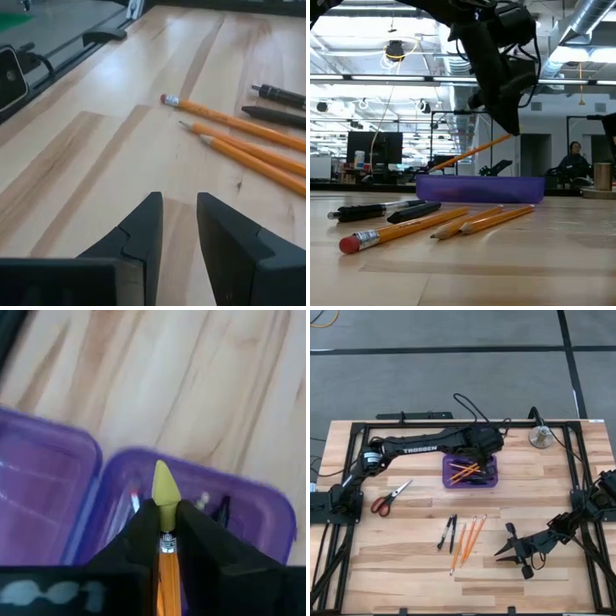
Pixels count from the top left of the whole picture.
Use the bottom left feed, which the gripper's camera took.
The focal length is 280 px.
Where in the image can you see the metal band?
(167, 539)

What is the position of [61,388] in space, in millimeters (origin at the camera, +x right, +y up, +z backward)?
(-84, 68, -249)

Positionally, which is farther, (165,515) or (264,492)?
(264,492)

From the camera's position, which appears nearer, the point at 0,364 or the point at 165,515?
the point at 165,515

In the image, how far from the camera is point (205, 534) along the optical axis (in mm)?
76

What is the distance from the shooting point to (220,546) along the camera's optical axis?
0.227ft

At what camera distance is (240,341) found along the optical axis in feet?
0.778

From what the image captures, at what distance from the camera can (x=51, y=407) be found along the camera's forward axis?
0.247 m

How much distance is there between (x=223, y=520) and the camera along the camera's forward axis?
20.5cm

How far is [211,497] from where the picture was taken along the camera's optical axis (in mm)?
209

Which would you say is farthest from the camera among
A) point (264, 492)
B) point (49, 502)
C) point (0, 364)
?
point (0, 364)

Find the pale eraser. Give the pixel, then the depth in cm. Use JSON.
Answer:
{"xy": [166, 490], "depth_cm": 9.9}

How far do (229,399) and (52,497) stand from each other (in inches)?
6.67

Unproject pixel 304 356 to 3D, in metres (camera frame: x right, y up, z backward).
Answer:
(0.124, 0.088, -0.229)

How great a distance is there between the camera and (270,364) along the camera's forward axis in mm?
231

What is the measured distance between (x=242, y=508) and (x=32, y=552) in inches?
6.82

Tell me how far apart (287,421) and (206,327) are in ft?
0.352

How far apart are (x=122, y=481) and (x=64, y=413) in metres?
0.085

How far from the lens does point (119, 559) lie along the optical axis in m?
0.062
